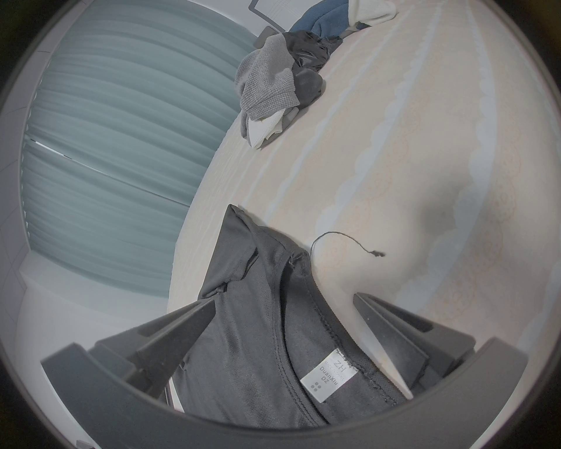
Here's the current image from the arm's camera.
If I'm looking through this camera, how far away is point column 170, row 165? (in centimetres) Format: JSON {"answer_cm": 109.7}
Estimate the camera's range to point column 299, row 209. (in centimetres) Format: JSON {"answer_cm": 13.9}
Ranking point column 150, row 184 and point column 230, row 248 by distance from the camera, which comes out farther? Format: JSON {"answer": "point column 150, row 184"}
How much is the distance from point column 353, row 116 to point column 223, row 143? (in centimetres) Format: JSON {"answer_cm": 84.5}
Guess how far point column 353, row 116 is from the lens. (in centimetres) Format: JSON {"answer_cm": 12.0}
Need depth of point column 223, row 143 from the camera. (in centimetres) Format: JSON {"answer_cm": 77.5}
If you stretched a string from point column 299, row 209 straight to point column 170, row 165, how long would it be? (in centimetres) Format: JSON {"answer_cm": 146.2}
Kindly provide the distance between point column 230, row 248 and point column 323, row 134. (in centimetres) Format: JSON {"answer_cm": 18.3}
